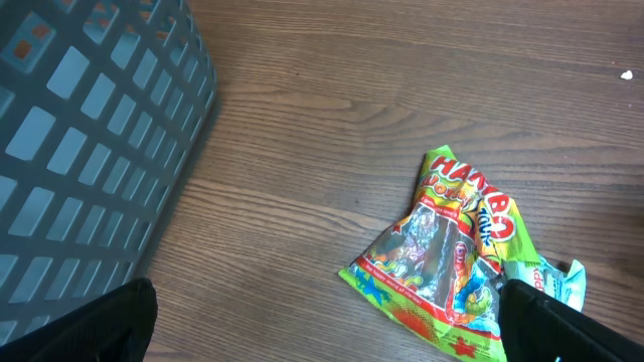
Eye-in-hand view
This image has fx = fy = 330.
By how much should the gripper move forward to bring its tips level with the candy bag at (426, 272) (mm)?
137 mm

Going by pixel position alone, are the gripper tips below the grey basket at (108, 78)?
yes

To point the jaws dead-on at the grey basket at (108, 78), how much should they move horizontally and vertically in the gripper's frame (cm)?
13.1 cm to the left and 4.2 cm up

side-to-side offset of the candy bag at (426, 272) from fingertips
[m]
0.084 m to the right

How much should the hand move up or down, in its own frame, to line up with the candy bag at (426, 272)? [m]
0.111 m down

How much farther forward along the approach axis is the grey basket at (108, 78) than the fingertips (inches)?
5.2 in

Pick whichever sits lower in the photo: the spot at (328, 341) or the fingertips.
the spot at (328, 341)

